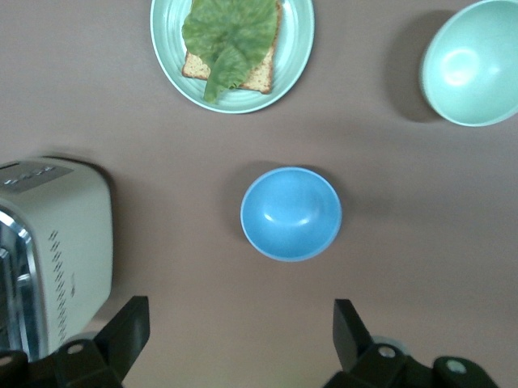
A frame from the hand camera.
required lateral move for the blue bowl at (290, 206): Right.
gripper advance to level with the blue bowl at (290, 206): 0.303 meters.
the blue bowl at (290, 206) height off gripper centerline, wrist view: Up: 0.022 meters.
